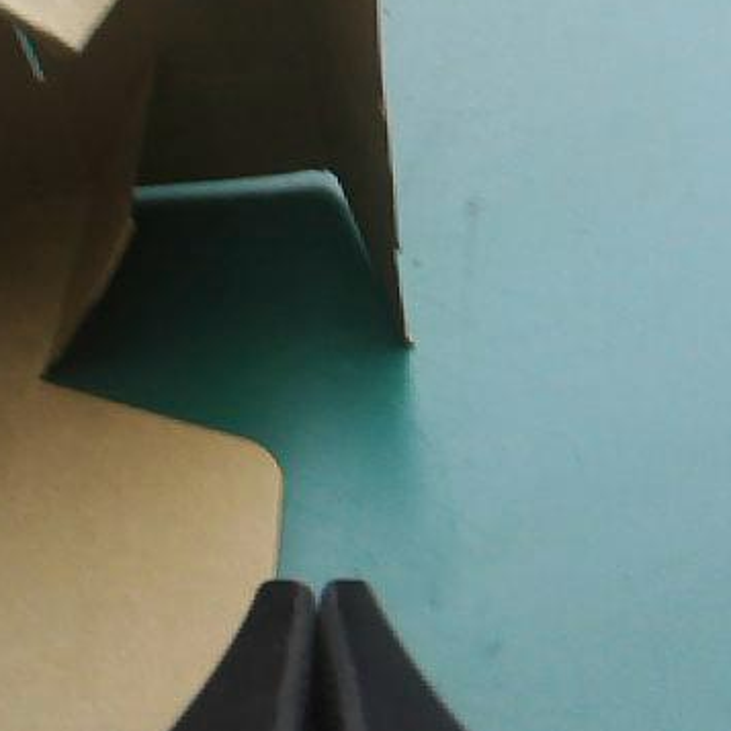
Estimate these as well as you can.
> The teal-green cover at (672, 353) left of the gripper?
[A] Yes
[B] No
B
> Project the fingertip-to-teal-green cover at (672, 353) vector onto the approach axis: how long is it?
[A] 1.007 meters
[B] 0.487 meters
[C] 0.235 meters
C
